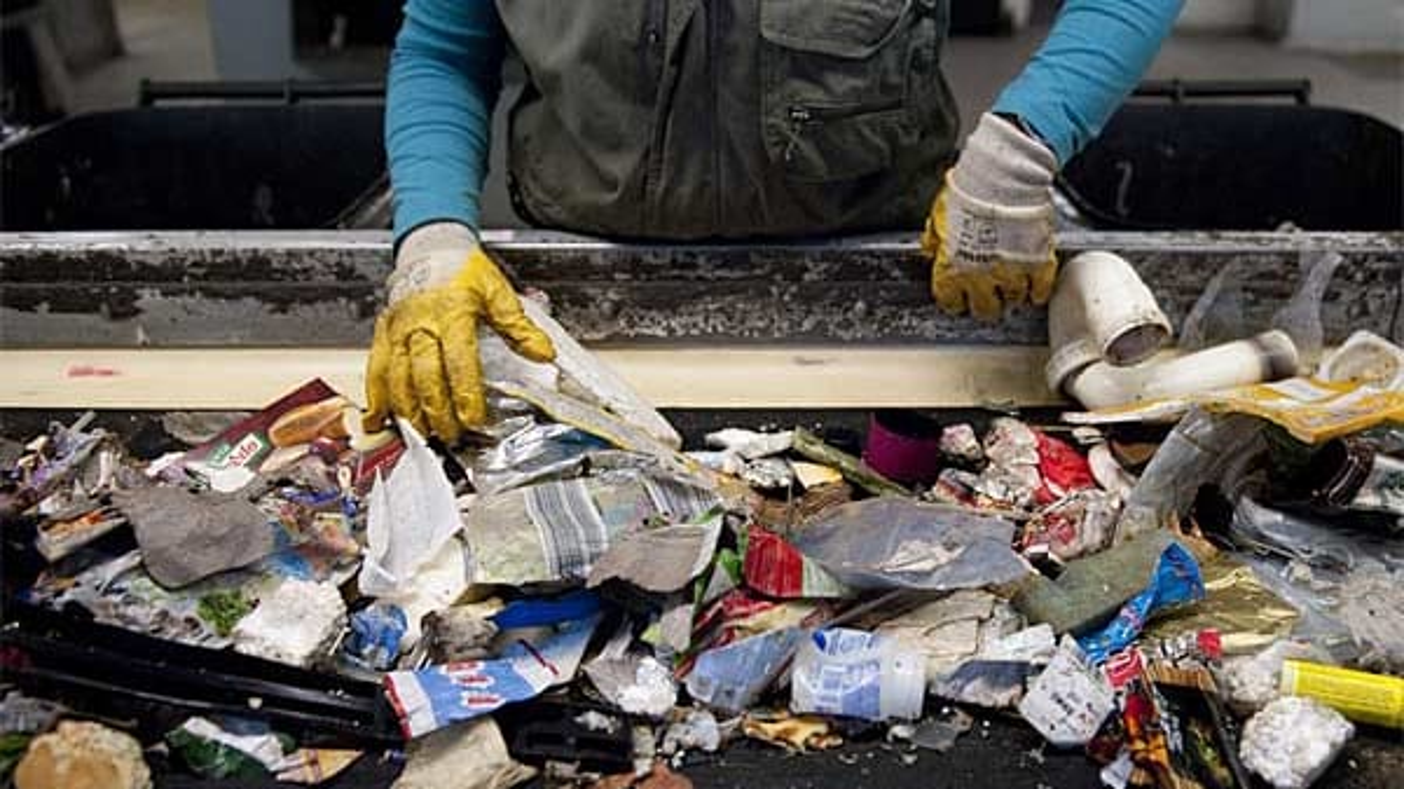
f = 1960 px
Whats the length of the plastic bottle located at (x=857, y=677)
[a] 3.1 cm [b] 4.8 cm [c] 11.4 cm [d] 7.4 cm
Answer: [c]
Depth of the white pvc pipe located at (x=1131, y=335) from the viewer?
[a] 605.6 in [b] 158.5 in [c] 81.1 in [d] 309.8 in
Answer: [c]
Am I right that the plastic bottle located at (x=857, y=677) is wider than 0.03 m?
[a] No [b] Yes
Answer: [b]
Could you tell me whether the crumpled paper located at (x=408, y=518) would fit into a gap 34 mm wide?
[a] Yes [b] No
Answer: [b]
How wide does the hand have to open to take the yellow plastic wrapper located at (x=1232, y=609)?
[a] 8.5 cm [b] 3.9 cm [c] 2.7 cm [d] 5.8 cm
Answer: [a]
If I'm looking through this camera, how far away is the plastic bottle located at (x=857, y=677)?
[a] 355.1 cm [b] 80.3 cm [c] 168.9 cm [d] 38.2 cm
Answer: [c]
